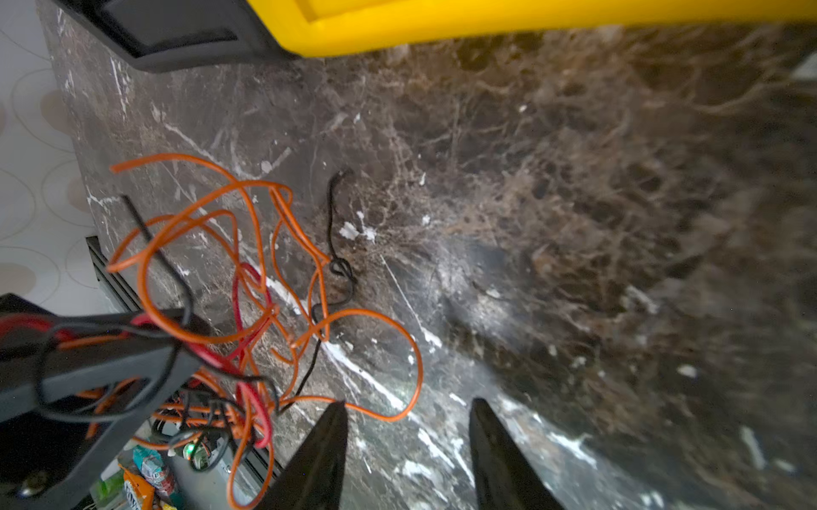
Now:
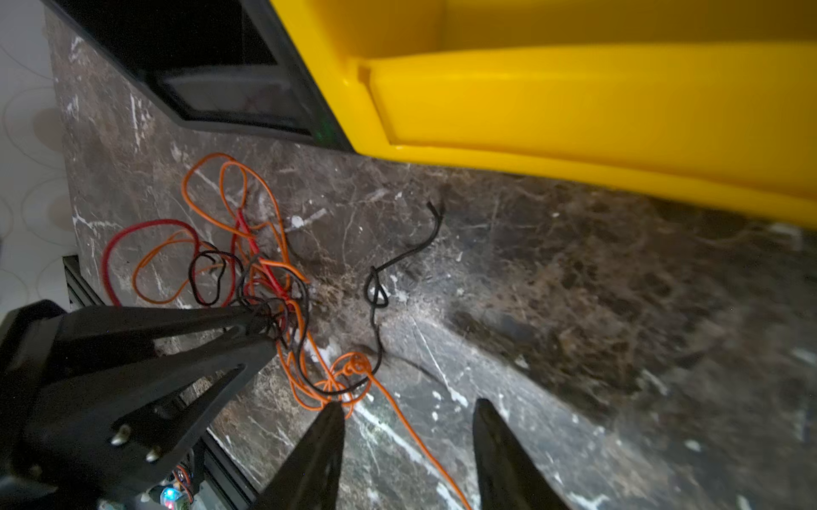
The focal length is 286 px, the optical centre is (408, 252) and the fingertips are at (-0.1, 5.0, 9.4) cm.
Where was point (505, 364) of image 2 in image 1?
[476, 296]
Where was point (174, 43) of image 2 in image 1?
out of view
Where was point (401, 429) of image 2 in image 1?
[381, 376]
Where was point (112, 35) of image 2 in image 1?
out of view
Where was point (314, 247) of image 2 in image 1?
[283, 192]
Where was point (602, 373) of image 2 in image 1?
[581, 295]
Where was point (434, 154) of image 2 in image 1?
[358, 27]
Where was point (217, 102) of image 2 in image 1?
[155, 25]
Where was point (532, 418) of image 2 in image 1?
[507, 354]
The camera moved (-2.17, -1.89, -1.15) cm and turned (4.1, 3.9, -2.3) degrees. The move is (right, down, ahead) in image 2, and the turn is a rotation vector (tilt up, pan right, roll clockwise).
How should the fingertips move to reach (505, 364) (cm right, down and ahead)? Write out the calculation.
Same point in image 1: (476, 296)
Lens distortion: small
Corrected for the turn = (476, 296) rotated by (-4.1, -3.9, 2.3) degrees = (454, 319)
Parallax in x = 454 − 505 = -51 px
Pixels from centre = 454 − 408 = 46 px
Depth = (focal length × move right − pixels from centre × move ahead) / parallax = (286 × (-2.17) − 46 × (-1.15)) / (-51) = (-620.62 − (-52.9)) / (-51) = -567.72 / (-51) = 11.1 cm
Right of the camera ≈ 3.8 cm
Down from the camera ≈ 4.1 cm
From the fingertips = (right, down, depth) − fingertips = (3.8, 4.1, 11.1) − (-0.1, 5.0, 9.4) = (3.9, -0.9, 1.7) cm
Would the fingertips close on that exact spot? no
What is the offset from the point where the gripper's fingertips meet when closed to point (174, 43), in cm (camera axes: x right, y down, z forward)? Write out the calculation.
Same point in image 1: out of view, so can't triangulate
Estimated depth ≈ 13.2 cm
Right of the camera ≈ -10.8 cm
Down from the camera ≈ -9.1 cm
From the fingertips = (right, down, depth) − fingertips = (-10.8, -9.1, 13.2) − (-0.1, 5.0, 9.4) = (-10.7, -14.1, 3.8) cm
Would the fingertips close on that exact spot? no
